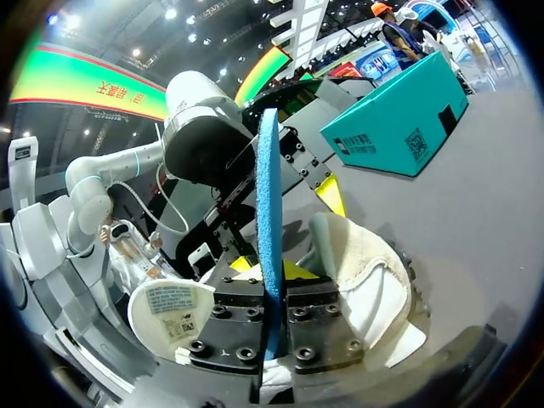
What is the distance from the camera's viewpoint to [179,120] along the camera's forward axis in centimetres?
12.2

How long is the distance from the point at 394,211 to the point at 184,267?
3290mm

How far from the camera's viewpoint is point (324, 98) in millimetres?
695

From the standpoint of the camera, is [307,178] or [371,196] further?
[371,196]

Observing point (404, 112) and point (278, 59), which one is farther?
point (278, 59)

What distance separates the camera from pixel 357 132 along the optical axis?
0.315 metres

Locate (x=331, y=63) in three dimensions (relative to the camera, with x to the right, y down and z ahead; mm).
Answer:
(2400, -5519, 5702)

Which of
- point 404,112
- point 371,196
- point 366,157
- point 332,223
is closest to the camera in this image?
point 332,223

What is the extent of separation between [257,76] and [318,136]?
511.7 cm

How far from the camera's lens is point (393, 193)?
24.8 cm

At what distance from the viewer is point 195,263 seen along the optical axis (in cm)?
231.4

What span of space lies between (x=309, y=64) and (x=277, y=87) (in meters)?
5.498

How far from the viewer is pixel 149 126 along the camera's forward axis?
4.638m

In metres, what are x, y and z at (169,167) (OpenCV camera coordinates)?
(-0.089, -0.024, 0.134)

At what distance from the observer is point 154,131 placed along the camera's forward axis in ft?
15.772

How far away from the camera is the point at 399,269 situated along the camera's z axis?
0.235 feet

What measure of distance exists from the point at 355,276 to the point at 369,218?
206 millimetres

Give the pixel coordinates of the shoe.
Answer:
[370,272]
